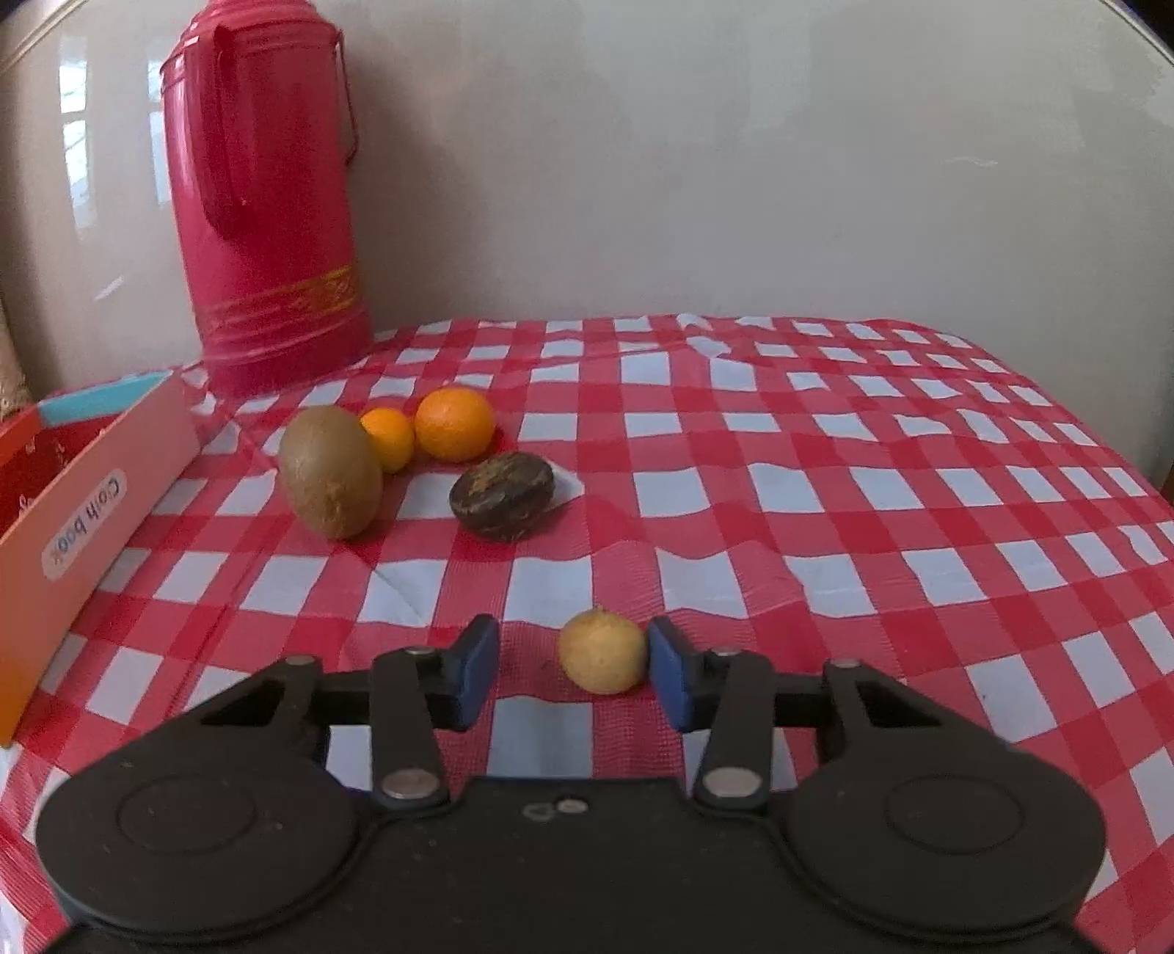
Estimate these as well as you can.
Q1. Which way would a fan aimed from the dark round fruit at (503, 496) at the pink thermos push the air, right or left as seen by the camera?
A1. Left

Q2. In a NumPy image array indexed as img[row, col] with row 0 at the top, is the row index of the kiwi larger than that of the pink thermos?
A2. Yes

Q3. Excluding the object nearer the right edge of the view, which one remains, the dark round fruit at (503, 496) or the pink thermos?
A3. The pink thermos

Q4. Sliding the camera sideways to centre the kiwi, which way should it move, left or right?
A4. Left

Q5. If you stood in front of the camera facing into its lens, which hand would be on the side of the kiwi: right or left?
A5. Right

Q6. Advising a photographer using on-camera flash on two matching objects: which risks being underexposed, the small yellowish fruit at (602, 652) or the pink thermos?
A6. The pink thermos

